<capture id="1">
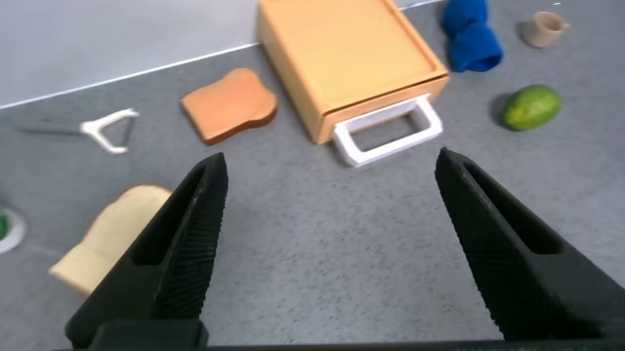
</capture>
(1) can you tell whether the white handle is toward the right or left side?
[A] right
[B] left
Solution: [A]
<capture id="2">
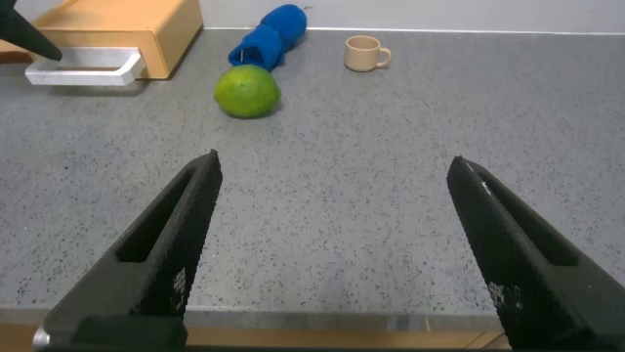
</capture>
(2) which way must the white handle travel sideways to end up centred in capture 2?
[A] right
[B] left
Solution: [A]
